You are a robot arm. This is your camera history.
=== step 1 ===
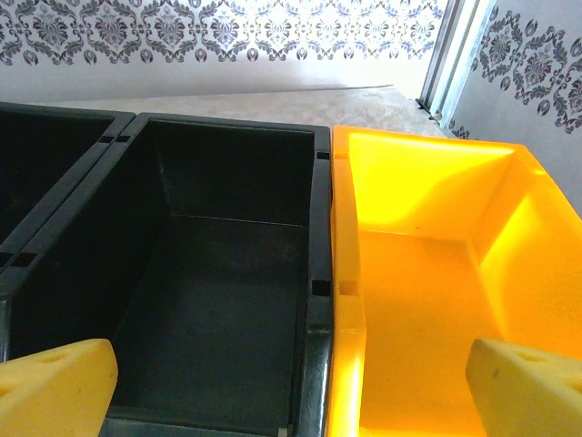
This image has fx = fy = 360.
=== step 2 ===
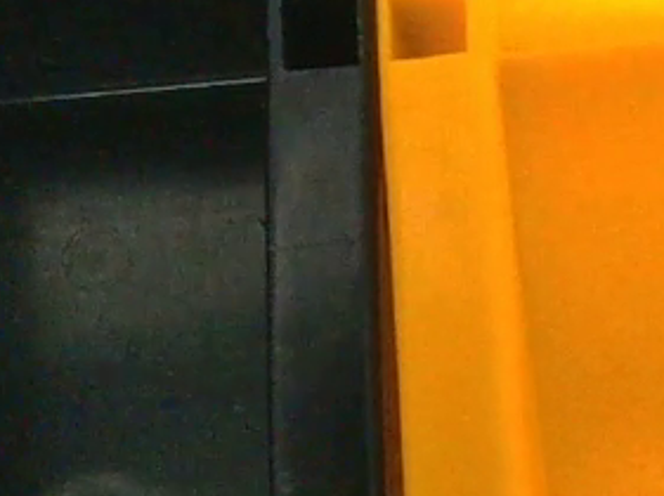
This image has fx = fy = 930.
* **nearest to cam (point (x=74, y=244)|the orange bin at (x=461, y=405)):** the orange bin at (x=461, y=405)
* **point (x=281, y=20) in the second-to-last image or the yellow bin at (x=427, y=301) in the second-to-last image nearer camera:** the yellow bin at (x=427, y=301) in the second-to-last image
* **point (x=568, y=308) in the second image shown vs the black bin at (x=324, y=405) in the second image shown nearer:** the black bin at (x=324, y=405) in the second image shown
